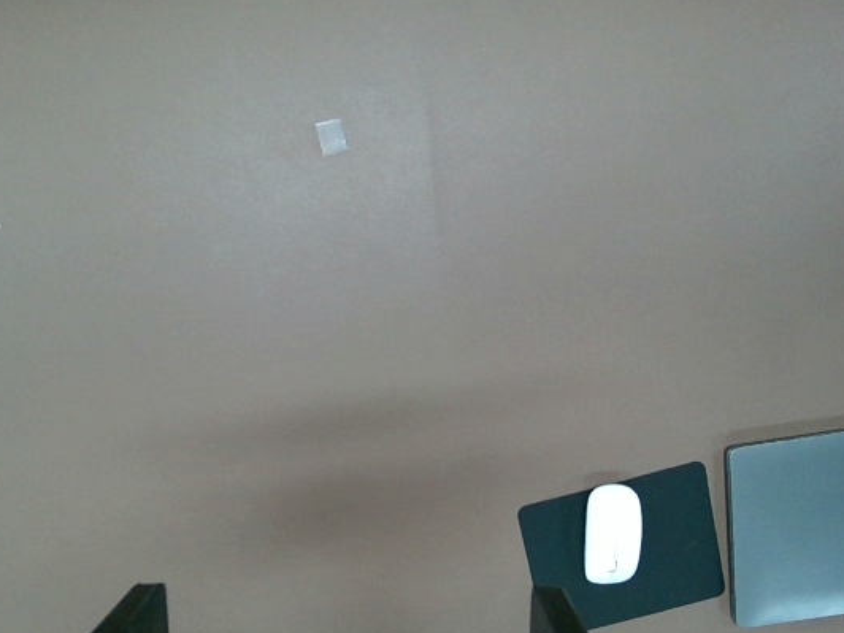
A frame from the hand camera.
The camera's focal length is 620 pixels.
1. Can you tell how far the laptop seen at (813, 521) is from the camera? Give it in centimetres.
66.3 centimetres
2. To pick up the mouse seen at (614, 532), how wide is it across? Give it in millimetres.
60 millimetres
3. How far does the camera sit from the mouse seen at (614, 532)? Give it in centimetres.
64.8 centimetres
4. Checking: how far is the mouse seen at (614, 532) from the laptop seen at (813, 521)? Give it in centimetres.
22.3 centimetres
